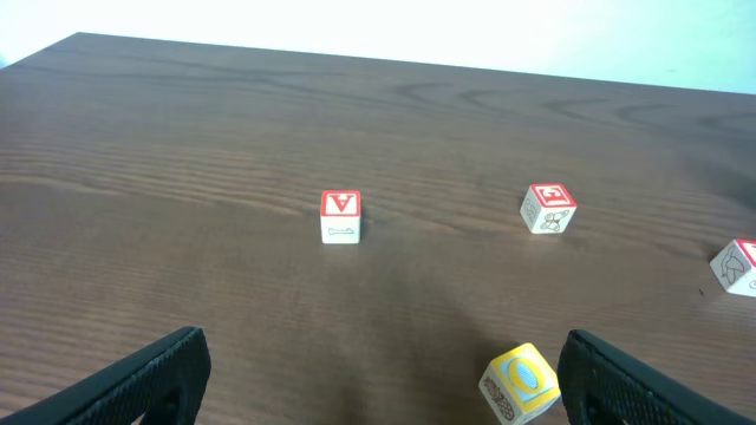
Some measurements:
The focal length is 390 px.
<question>Across, is the cube at (339,202) bigger than 1.6 inches? Return a boolean.</question>
<answer>False</answer>
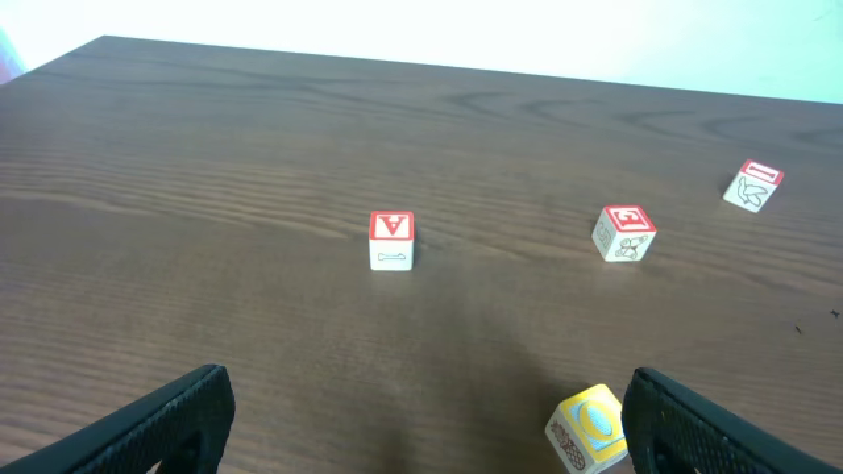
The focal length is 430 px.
<question>Across, is the white cube at (756,182) bigger than 0.66 inches? Return a boolean.</question>
<answer>True</answer>
